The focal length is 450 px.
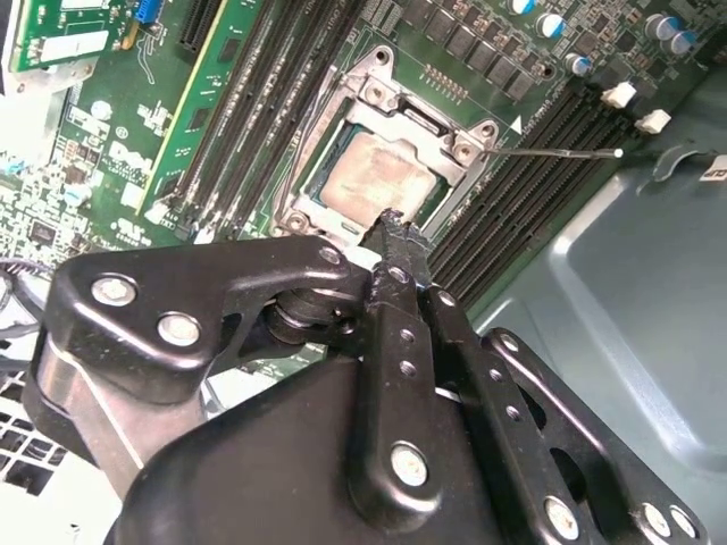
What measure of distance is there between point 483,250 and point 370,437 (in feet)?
0.590

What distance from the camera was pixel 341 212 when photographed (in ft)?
0.697

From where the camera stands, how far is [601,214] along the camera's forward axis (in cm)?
21.2

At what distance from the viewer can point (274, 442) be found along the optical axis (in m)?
0.063

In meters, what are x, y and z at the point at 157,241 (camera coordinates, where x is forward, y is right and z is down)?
(0.230, -0.105, -0.015)

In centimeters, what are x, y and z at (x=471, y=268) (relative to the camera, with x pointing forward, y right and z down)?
(23.5, 5.8, -0.1)

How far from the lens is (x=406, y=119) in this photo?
0.191 m

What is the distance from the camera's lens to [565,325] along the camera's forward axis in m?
0.195

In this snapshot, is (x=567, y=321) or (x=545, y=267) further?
(x=545, y=267)

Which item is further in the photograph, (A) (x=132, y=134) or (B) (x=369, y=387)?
(A) (x=132, y=134)

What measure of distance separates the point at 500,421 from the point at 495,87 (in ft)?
0.506

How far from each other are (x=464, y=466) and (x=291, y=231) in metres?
0.164

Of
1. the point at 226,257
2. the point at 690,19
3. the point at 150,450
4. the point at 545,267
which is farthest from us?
the point at 545,267

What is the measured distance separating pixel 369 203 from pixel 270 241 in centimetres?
10.9

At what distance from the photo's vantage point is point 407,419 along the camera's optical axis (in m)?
0.070

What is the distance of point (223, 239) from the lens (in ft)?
0.701

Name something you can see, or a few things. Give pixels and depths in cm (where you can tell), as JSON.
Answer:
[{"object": "silvery cpu cover", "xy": [367, 87], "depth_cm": 18.5}, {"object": "thin wire locking lever", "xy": [570, 153]}]

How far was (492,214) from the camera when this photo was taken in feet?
0.713
